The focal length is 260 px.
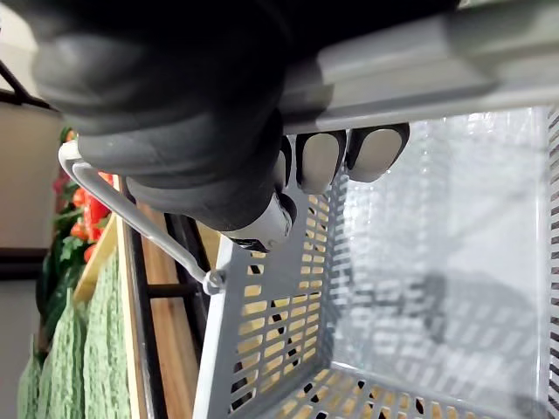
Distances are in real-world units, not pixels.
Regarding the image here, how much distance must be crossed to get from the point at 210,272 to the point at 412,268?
223 millimetres

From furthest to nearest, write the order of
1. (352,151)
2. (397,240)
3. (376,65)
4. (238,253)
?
(397,240) → (238,253) → (352,151) → (376,65)

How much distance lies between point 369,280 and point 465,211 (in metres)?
0.121

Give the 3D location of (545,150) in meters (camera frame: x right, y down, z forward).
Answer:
(0.239, -0.059, 0.226)

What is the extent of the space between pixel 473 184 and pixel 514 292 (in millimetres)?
107

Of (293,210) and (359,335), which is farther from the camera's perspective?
(359,335)

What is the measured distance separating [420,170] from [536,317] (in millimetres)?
167

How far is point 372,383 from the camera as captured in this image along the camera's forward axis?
0.274 m

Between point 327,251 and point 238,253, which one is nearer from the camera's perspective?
point 238,253

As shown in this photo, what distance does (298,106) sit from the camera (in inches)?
2.73

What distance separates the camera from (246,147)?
0.199 ft

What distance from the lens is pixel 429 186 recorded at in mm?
281

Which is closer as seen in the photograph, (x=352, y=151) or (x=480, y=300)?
(x=352, y=151)

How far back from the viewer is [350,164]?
0.100 meters

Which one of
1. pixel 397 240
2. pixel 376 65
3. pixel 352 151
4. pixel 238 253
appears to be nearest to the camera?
pixel 376 65

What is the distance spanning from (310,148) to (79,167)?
8.7 centimetres

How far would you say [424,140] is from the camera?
282 millimetres

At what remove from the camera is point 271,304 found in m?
0.243

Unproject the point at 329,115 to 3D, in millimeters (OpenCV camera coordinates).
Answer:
(15, -27, 68)

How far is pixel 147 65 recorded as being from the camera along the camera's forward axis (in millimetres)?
41

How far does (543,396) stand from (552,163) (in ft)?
0.635

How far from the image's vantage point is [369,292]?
30.7 centimetres

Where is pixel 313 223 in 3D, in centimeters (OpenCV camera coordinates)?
(4.7, 0.5, 30.6)
